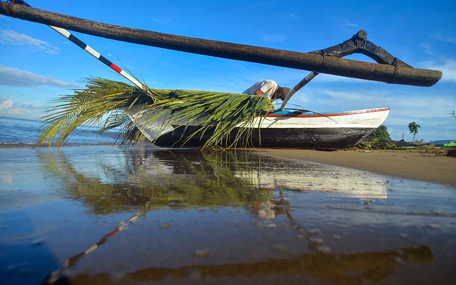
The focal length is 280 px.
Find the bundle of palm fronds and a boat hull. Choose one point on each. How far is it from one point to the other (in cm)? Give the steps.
Bundle of palm fronds: pixel (158, 105), depth ≈ 459.3 cm
Boat hull: pixel (277, 130), depth ≈ 489.3 cm
Offset in the image plane ≈ 206.2 cm
Depth offset = 489.3 - 459.3 = 30.0 cm
Total distance = √(offset in the image plane² + depth offset²) = √(206.2² + 30.0²) = 208.4 cm
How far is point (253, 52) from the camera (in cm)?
245.4
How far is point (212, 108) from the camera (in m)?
4.58
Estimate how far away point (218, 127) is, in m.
4.67
